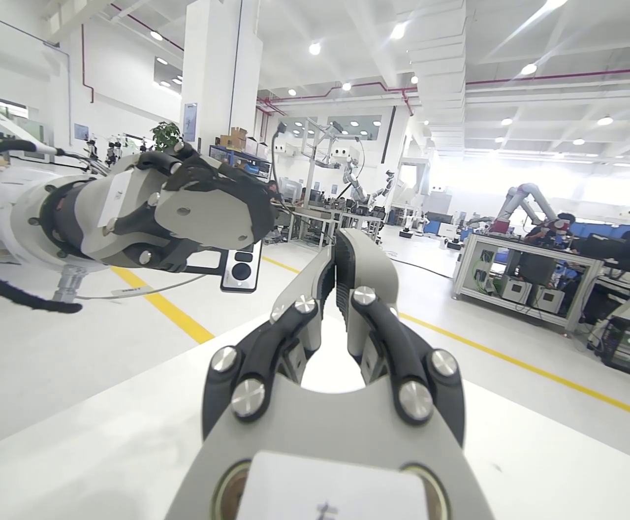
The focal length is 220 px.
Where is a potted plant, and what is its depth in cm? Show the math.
Location: (166, 132)
Opposite edges: (153, 140), (179, 131)
Size in pixels = √((179 − 153)² + (140 − 131)²) = 28 px
Physical size ≈ 52.4 cm
Depth = focal length × physical size ÷ size in pixels = 220 × 52.4 ÷ 28 = 411.7 cm
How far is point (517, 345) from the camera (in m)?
2.059
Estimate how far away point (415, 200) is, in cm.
671.0
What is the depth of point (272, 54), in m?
5.382
